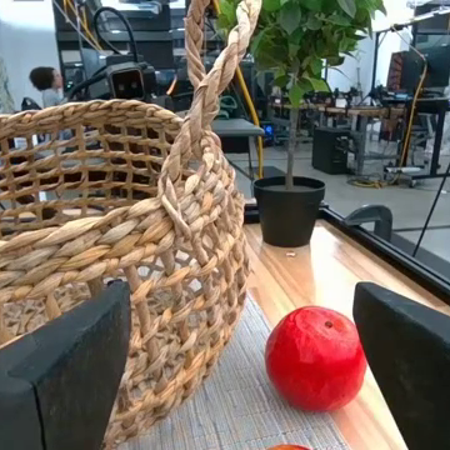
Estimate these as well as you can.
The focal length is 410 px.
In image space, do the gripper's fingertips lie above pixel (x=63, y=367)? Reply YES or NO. YES
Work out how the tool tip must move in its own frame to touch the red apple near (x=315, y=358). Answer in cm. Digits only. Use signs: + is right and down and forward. (+6.5, +13.6, +14.6)
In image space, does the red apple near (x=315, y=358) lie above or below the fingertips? below
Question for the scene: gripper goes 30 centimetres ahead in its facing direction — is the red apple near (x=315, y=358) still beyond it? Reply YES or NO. NO
